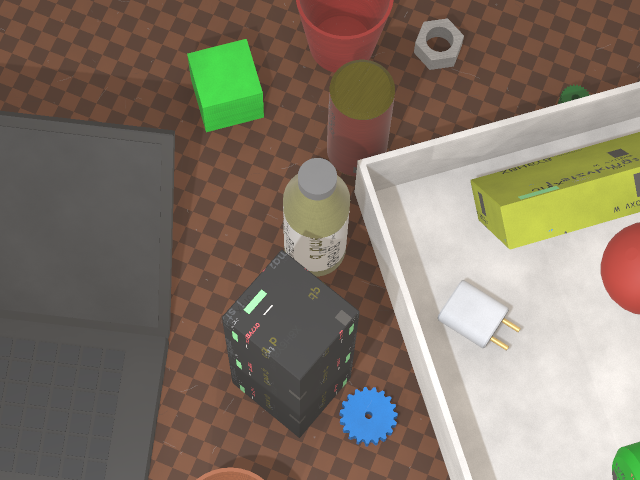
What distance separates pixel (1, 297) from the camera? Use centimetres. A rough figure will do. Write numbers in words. One hundred thirty centimetres
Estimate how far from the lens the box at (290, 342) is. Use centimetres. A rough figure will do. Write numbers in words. One hundred twelve centimetres
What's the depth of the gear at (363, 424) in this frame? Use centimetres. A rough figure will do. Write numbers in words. One hundred twenty-nine centimetres
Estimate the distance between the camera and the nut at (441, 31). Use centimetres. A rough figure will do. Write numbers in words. One hundred forty-one centimetres
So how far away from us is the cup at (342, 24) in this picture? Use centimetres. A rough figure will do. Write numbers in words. One hundred forty-two centimetres
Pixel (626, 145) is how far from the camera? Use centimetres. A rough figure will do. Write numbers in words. One hundred thirty-four centimetres
